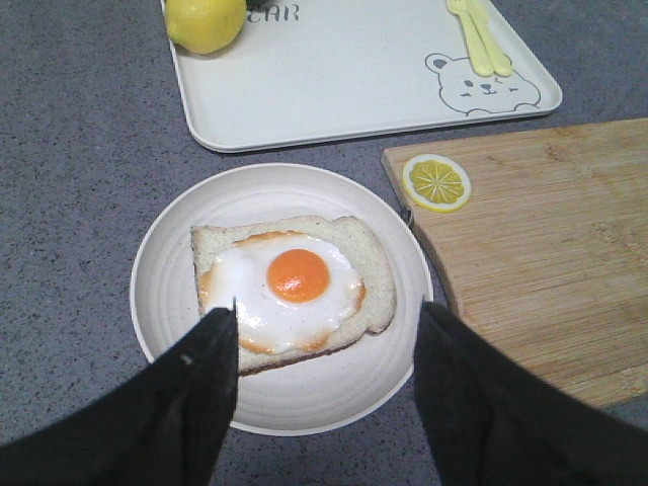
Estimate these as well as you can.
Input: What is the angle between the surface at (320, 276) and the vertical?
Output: 77°
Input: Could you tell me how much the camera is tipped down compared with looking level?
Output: 57°
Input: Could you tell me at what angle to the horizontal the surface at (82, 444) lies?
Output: 44°
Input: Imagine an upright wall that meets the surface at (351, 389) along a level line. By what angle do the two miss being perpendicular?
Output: 28°
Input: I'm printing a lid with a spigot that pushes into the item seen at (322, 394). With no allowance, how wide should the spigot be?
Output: 7.4 inches
